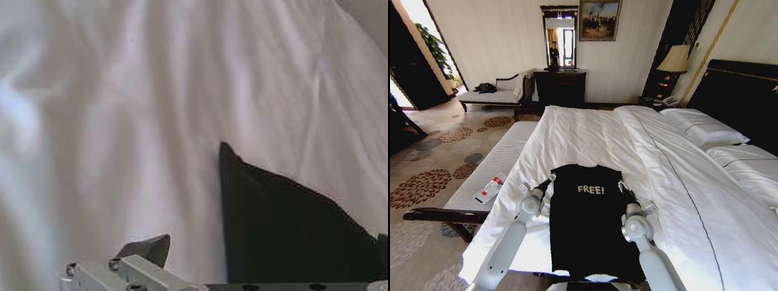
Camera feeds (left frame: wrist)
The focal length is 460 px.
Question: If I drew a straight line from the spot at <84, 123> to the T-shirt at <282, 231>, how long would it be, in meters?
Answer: 0.159

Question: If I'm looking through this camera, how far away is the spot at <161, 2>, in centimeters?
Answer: 44.2

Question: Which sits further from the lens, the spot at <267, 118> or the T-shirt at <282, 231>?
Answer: spot at <267, 118>

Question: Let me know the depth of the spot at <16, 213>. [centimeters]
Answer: 20.5

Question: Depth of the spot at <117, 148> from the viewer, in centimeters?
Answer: 27.5

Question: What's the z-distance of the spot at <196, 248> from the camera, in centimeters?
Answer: 26.7

